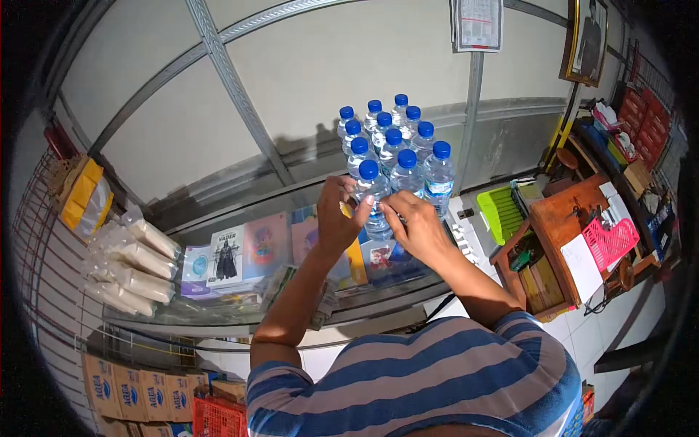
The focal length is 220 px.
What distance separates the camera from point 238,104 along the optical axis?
0.898 m

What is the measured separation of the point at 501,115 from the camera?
1166 mm

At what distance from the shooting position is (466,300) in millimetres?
340

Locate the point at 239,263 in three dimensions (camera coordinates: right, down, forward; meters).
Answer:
(-0.358, 0.174, 0.634)

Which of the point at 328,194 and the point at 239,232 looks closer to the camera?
the point at 328,194

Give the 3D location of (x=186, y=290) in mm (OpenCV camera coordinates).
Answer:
(-614, 301, 624)

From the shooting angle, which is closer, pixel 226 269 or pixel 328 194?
pixel 328 194

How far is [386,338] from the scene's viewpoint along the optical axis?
0.329m

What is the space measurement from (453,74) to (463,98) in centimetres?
16.0

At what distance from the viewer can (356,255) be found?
61.9cm

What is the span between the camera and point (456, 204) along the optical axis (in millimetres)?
1774

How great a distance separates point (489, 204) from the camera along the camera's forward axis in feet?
4.312

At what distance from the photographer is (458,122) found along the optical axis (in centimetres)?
117.5

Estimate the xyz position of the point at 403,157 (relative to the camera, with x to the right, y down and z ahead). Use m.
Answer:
(0.085, -0.086, 0.359)

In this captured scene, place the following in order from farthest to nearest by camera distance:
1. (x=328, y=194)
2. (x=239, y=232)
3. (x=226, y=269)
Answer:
(x=239, y=232)
(x=226, y=269)
(x=328, y=194)

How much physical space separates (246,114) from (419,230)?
1.019 metres

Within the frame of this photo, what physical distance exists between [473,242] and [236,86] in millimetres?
1830

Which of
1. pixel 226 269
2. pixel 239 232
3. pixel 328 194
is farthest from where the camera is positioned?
pixel 239 232

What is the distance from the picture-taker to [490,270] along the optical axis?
1.390m

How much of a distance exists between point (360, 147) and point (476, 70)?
1.059 m

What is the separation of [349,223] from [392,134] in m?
0.186

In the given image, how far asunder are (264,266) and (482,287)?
1.851 ft
